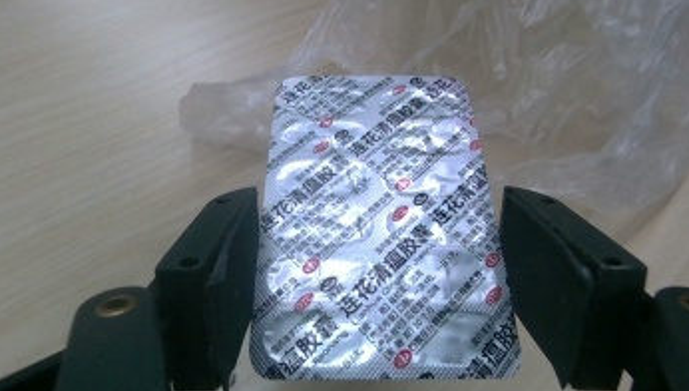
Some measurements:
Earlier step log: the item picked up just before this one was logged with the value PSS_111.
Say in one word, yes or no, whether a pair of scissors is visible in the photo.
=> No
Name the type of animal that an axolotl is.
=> An axolotl is an amphibian, a kind of salamander.
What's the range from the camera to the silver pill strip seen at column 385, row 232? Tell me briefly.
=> 95 mm from the camera.
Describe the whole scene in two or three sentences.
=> A silver foil blister pack printed with dark Chinese characters and small red ovals is positioned between two black gripper fingers. Behind it, a crumpled clear plastic bag lies on a light wood-grain surface.
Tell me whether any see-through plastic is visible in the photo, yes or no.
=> Yes, there is some.
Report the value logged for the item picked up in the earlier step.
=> PSS_111
